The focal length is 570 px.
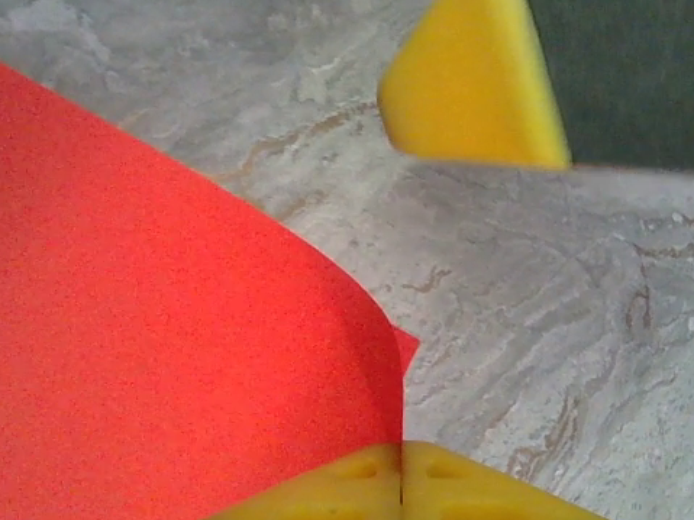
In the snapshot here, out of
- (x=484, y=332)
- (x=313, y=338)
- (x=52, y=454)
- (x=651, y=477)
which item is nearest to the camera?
(x=52, y=454)

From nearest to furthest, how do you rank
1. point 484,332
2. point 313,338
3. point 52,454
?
point 52,454 → point 313,338 → point 484,332

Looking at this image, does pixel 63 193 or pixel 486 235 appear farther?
pixel 486 235

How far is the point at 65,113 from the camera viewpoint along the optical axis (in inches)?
4.87

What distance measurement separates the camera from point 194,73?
0.136m

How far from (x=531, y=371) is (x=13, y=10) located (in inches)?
6.35

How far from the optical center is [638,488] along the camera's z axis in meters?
0.191

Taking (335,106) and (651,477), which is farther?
(651,477)

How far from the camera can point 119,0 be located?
0.130 m

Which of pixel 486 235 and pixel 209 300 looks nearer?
pixel 209 300

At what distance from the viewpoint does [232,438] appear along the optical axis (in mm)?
133

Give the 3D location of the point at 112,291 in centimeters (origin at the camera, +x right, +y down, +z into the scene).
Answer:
(-5.0, 0.7, 12.5)

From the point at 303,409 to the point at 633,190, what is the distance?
0.466 ft

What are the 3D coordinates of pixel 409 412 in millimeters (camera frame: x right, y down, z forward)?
(17, 42, 155)

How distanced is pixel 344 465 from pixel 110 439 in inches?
2.59

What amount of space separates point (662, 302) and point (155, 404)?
0.576ft

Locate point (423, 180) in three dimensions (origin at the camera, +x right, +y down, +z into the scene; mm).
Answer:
(22, -23, 161)

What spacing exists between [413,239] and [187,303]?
0.063 meters

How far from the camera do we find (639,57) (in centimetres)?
7.2

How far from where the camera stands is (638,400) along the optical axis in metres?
0.193

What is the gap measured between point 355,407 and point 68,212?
8.1 centimetres

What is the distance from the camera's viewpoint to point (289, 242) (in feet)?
0.465

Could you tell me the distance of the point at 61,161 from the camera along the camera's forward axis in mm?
123
